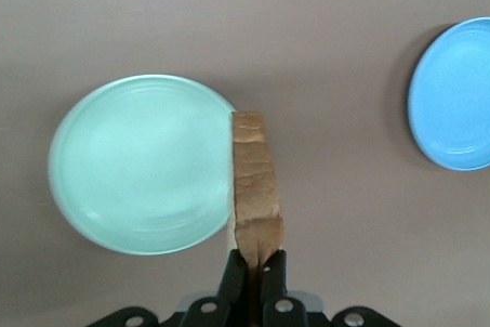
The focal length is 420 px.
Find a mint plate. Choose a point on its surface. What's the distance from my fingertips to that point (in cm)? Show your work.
Where the fingertips would meet: at (256, 273), depth ≈ 16.4 cm
Mint plate: at (129, 165), depth ≈ 45.0 cm
Forward = object depth - fingertip depth = 45.0 - 16.4 = 28.6 cm
Right of the fingertips ≈ -15.5 cm
Down from the fingertips ≈ -0.9 cm
Straight-line distance = √(forward² + right² + down²) = √(28.6² + (-15.5)² + (-0.9)²) = 32.5 cm
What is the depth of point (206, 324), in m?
0.109
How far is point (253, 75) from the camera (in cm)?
47.1
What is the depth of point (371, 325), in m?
0.106
